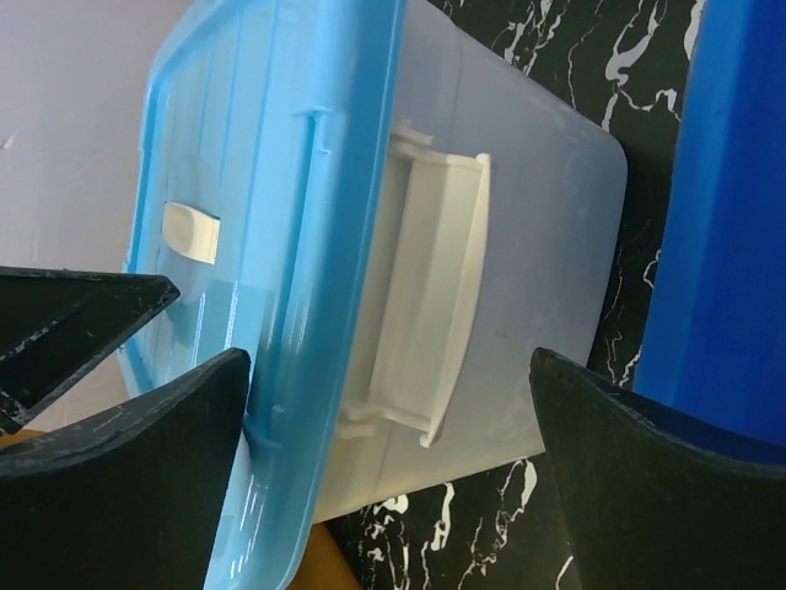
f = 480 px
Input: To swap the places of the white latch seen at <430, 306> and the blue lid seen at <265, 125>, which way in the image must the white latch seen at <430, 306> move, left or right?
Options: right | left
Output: left
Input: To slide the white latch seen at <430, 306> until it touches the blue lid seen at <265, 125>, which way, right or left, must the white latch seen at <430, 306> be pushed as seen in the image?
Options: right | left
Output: left
